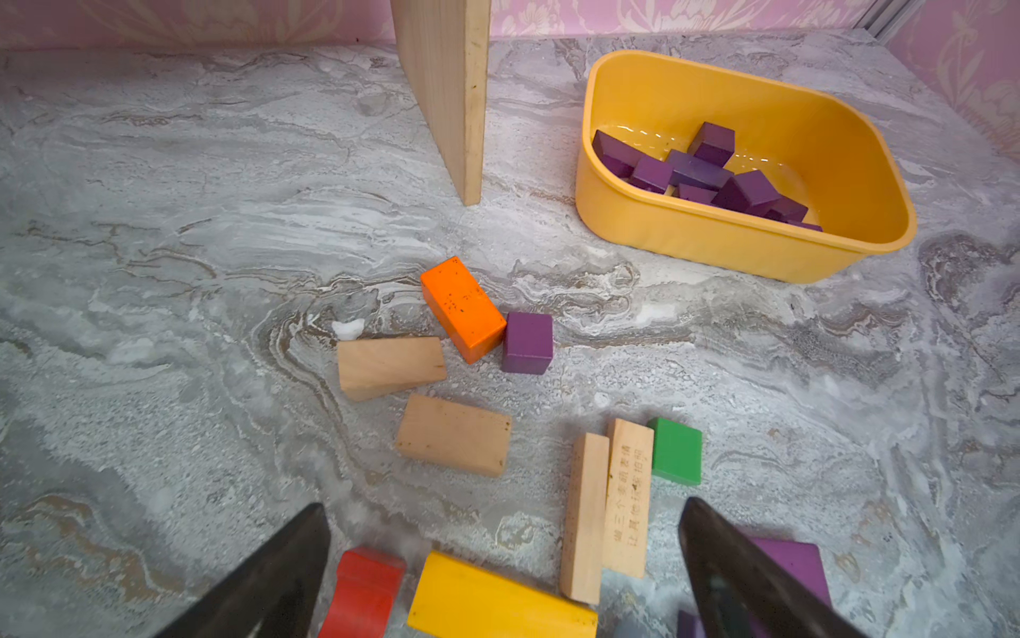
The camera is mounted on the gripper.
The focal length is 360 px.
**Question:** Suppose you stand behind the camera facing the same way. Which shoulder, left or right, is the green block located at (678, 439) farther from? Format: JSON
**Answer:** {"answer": "left"}

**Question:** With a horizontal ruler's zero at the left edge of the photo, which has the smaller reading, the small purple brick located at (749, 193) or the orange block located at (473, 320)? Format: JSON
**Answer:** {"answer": "the orange block"}

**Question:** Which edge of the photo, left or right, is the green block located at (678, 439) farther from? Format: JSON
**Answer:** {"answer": "left"}

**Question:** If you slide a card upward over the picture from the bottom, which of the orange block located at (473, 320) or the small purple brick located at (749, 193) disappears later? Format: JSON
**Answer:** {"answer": "the small purple brick"}

